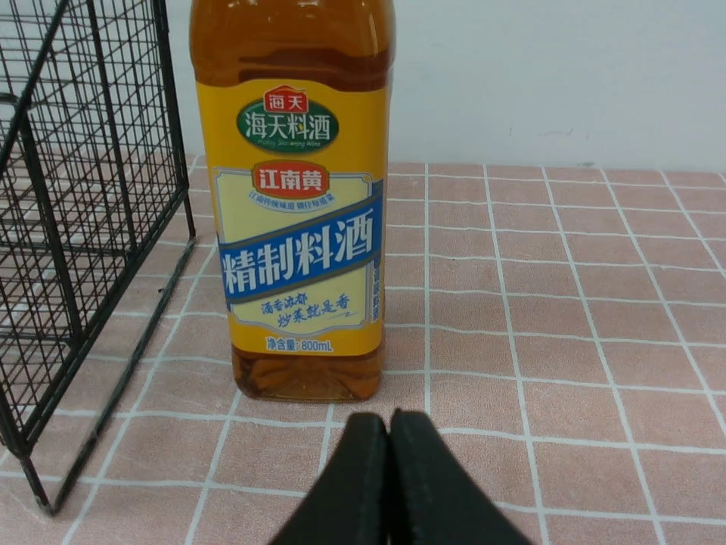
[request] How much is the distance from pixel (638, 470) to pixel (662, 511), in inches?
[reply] 0.9 in
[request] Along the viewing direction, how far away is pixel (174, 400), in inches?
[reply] 14.0 in
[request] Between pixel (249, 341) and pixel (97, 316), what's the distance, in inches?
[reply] 3.2 in
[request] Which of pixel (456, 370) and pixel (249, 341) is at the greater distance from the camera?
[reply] Pixel (456, 370)
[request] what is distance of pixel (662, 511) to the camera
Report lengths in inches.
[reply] 12.1 in
